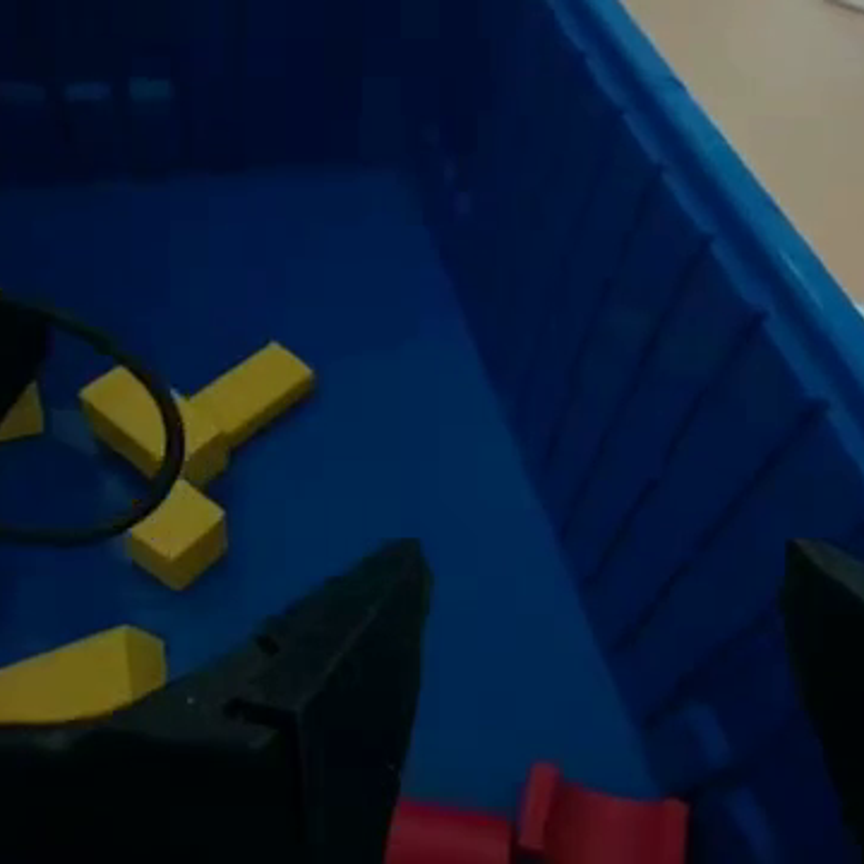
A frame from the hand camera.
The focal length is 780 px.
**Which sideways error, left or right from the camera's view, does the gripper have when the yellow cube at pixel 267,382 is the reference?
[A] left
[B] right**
[B]

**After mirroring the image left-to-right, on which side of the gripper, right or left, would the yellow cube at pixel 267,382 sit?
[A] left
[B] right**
[B]

